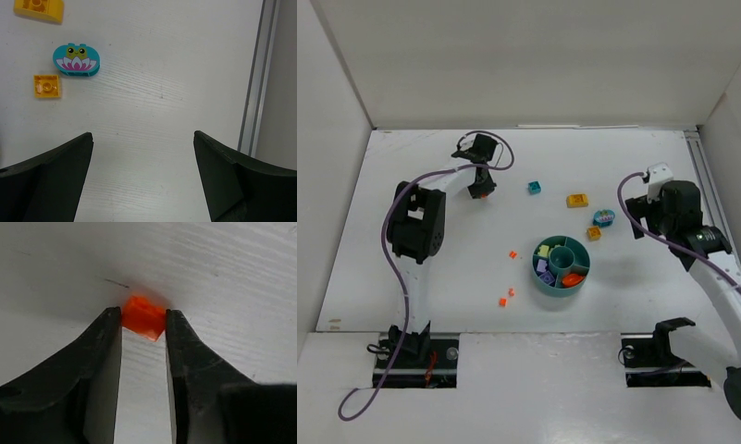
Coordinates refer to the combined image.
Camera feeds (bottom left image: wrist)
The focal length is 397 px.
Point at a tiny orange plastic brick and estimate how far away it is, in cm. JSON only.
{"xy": [145, 318], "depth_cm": 14.6}
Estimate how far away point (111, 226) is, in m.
0.14
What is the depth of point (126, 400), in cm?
16.7
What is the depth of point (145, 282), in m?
0.15
